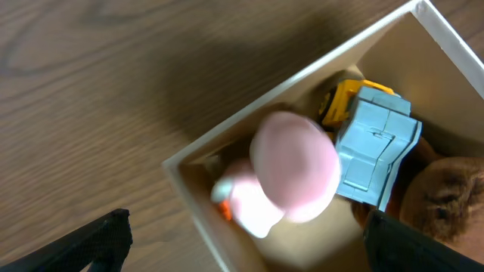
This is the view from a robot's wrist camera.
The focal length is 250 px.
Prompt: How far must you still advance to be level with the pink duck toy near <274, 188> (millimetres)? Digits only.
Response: 44

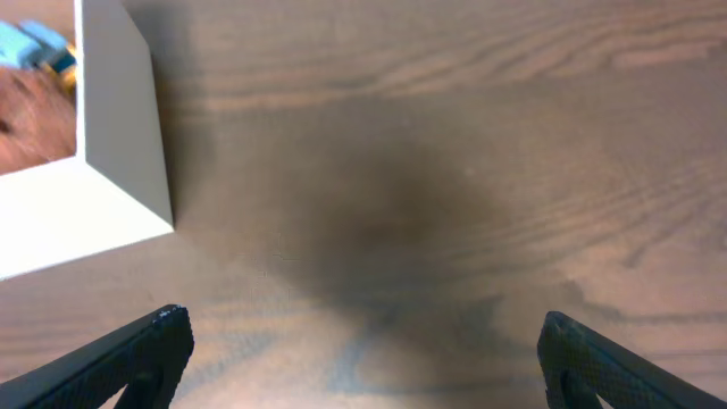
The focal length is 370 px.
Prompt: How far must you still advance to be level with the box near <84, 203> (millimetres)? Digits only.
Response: 114

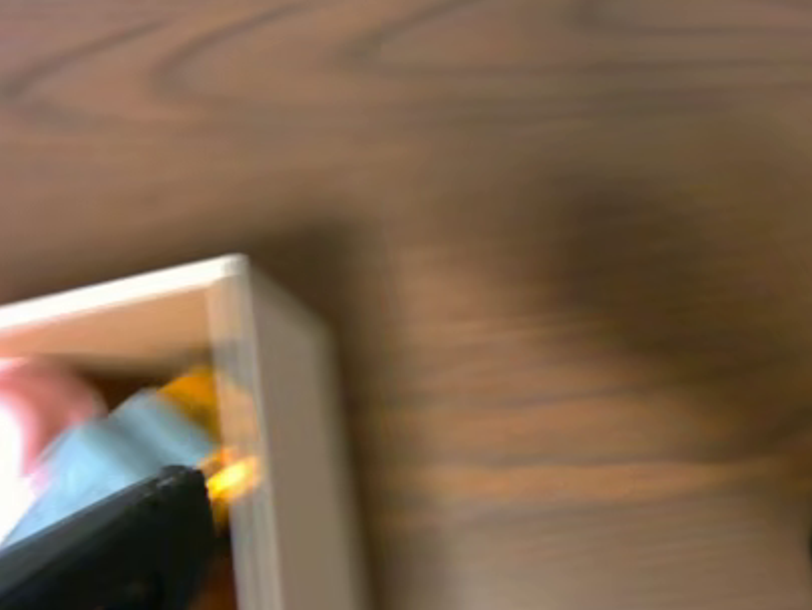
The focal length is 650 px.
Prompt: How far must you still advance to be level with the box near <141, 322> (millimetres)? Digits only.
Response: 130

